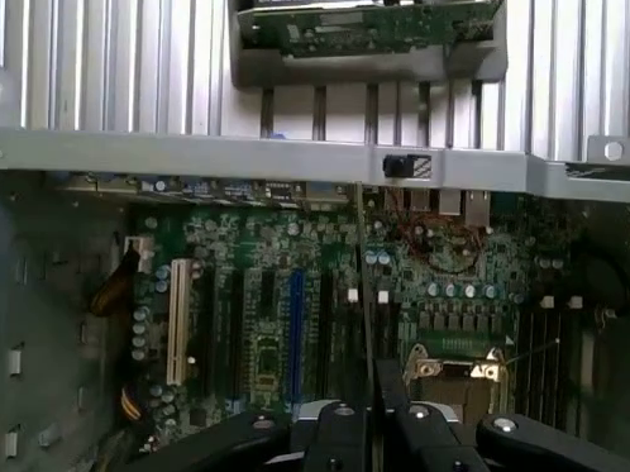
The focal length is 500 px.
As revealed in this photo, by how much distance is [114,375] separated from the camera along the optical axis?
344 mm

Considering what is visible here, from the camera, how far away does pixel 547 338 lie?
35.5 centimetres

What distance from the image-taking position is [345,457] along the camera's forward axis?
0.294 feet

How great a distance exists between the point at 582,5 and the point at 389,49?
17.3cm

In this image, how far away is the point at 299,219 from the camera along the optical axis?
35.9 cm

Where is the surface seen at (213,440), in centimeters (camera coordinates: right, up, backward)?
(-2.0, -4.0, -9.6)

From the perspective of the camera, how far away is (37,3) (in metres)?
0.368

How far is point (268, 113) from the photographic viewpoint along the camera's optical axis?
1.229 feet

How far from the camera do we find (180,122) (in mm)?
371

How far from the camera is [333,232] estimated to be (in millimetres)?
359

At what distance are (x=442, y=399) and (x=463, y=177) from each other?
20.9 centimetres

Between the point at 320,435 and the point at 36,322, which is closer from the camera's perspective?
the point at 320,435

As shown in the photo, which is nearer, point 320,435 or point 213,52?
point 320,435

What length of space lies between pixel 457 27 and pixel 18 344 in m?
0.301

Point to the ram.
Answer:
[363,295]

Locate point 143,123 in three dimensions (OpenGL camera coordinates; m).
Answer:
(-0.126, 0.083, -0.370)

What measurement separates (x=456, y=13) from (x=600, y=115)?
0.167m

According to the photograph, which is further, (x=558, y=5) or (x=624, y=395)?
(x=558, y=5)
